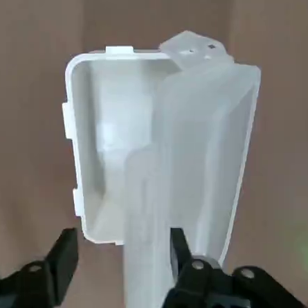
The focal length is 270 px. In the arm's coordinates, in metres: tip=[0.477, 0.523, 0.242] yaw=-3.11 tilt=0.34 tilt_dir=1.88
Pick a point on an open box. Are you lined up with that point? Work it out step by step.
Open box: pixel (98, 149)
Spot straight below the gripper: (117, 114)
Gap right in the image ~ -0.029 m
Gap up in the image ~ -0.048 m
Image right, in the arm's axes = (cos(yaw), sin(yaw)) = (cos(-3.11), sin(-3.11)) = (-1.000, -0.032)
Image up, in the arm's axes = (-sin(yaw), cos(yaw)) = (0.032, -1.000)
Move = gap right * image right + gap up * image up = -0.029 * (-1.000, -0.032) + (-0.048) * (0.032, -1.000) = (0.027, 0.049) m
Target = tip + move = (0.477, 0.523) + (0.027, 0.049) = (0.504, 0.572) m
Length of the move = sqrt(0.027**2 + 0.049**2) = 0.056 m
Lined up (within 0.02 m)? 0.056 >= 0.02, so no
